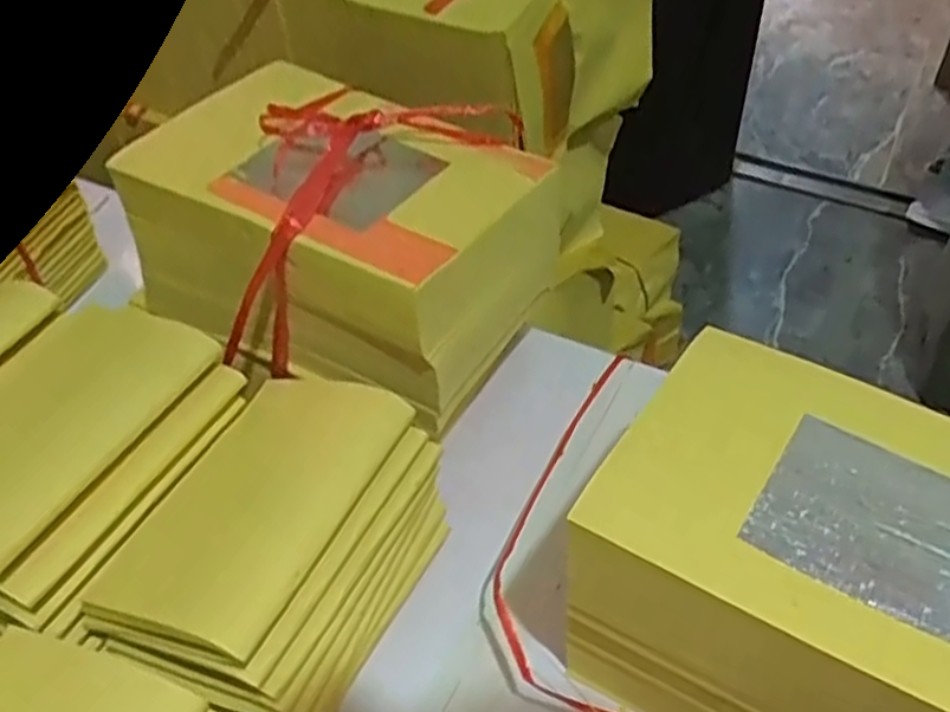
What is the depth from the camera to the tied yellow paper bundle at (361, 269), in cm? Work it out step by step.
Opposite edges: (123, 147), (528, 320)
Actual span across the view ≈ 28.7 cm
Span in pixels = √((528 - 123)² + (320 - 147)²) = 440 px
Focal length ≈ 850 px
Distance = focal length · actual span / span in pixels = 850 · 28.7 / 440 = 55.4 cm
